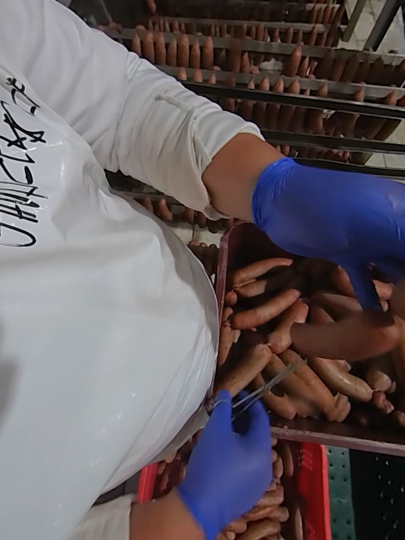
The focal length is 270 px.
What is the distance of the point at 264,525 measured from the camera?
78.0 centimetres

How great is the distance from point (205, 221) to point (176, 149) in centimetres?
80.6

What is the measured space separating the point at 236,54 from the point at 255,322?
0.754 metres

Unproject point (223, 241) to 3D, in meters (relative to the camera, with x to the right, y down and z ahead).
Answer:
(0.037, -0.050, 0.490)

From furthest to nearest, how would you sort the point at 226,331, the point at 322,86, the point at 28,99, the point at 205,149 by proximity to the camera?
the point at 322,86
the point at 226,331
the point at 205,149
the point at 28,99

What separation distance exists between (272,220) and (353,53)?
84.2 cm

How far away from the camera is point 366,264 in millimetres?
236

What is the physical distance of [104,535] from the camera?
257mm

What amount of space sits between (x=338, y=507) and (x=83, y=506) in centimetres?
140.5

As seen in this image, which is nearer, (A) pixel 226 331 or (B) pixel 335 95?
(A) pixel 226 331

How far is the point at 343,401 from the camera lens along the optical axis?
525mm

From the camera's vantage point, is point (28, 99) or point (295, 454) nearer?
point (28, 99)

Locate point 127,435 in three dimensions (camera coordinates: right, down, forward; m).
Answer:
(-0.058, 0.129, 0.213)

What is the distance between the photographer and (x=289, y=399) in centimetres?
46.6

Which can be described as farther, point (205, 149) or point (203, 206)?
point (203, 206)

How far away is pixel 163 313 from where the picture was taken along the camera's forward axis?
10.12 inches

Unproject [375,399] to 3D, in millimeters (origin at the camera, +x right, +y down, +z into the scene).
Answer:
(305, 230, 484)

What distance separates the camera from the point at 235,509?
11.24 inches

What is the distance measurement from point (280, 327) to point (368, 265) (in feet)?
0.940

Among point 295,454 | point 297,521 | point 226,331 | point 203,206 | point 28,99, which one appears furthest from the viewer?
point 295,454

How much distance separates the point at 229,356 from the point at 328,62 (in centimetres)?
82.1

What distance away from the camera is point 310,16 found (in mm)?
1442

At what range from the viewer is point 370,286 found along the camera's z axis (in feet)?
0.781
